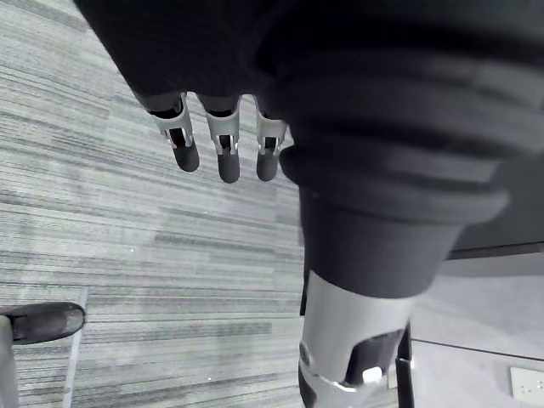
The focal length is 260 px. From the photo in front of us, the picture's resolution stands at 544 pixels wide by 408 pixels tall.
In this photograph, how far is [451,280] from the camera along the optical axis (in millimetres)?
955

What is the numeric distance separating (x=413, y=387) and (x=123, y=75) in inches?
48.09

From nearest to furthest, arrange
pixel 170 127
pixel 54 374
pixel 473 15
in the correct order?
pixel 473 15
pixel 170 127
pixel 54 374

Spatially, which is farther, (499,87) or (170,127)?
(170,127)

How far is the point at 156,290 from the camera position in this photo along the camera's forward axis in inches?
22.75

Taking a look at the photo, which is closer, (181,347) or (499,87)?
(499,87)

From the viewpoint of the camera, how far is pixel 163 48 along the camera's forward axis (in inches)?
2.65

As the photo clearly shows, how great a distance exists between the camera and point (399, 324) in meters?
0.072

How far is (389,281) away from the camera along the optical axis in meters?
0.063

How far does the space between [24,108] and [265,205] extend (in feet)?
1.844

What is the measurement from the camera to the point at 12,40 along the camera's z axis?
1.664ft

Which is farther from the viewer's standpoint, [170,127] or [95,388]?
[95,388]

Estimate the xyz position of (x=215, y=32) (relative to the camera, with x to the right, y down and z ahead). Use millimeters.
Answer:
(-15, -41, 59)

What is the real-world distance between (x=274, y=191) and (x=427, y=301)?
773mm

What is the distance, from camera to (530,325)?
2.382 ft

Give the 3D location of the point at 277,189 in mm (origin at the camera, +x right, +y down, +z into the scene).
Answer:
(-5, -72, 789)

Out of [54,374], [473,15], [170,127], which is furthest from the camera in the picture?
[54,374]

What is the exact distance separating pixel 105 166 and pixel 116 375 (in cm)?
43.6

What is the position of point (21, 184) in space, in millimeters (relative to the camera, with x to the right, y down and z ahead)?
(-491, -54, 486)

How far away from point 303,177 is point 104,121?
67.2 centimetres

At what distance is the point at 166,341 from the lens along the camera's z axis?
1.881 ft

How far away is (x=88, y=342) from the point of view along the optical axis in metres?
0.508

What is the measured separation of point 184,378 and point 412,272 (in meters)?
0.677
